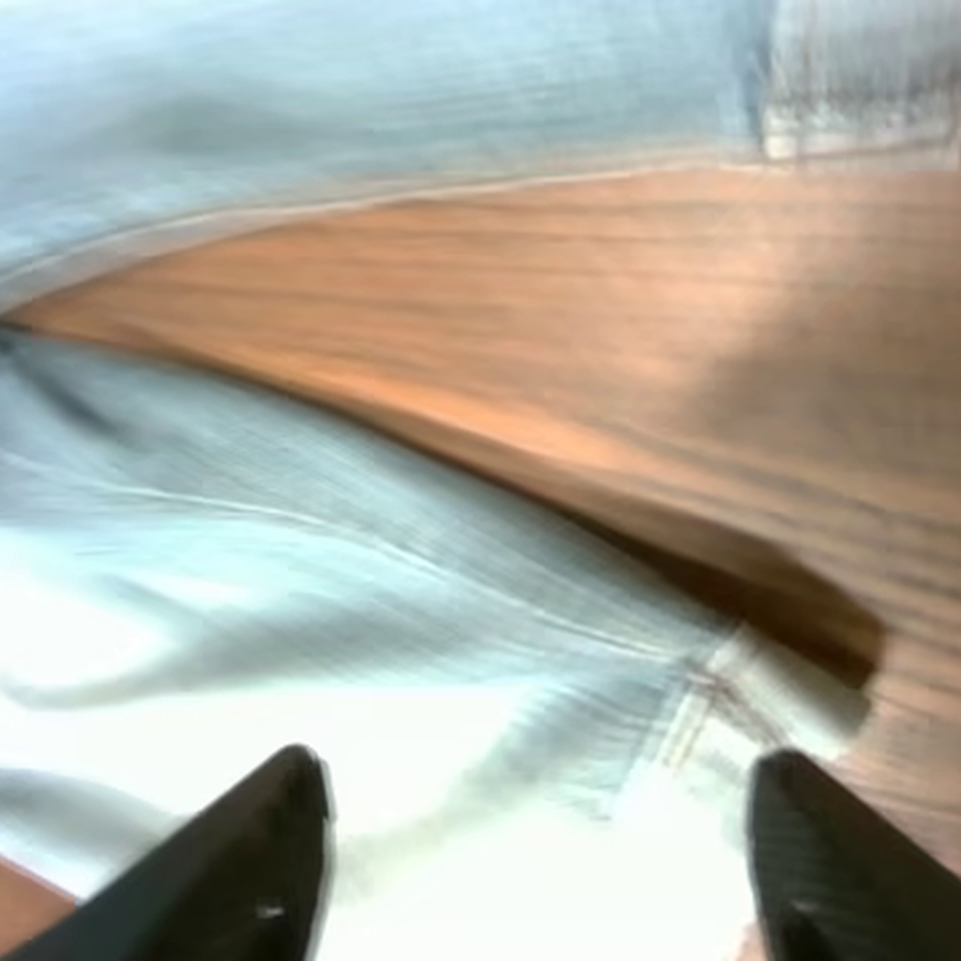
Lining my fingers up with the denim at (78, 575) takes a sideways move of 16.3 centimeters to the left.
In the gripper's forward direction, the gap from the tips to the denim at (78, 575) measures 19.0 centimeters.
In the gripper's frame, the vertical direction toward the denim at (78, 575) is down.
